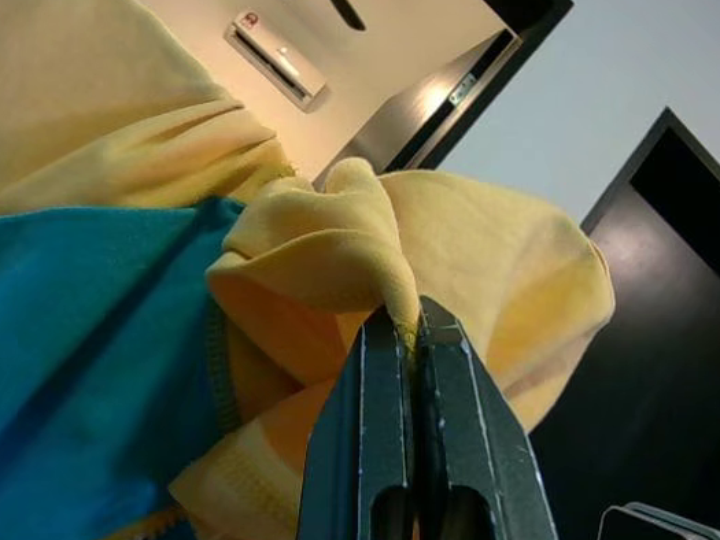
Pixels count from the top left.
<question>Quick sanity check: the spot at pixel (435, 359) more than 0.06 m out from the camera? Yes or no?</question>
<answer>Yes.</answer>
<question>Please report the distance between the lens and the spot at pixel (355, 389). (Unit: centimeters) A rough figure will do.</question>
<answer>Approx. 8 cm.</answer>
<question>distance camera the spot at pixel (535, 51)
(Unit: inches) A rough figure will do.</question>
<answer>Approx. 41 in.</answer>
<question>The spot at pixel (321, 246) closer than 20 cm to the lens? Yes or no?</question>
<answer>Yes.</answer>
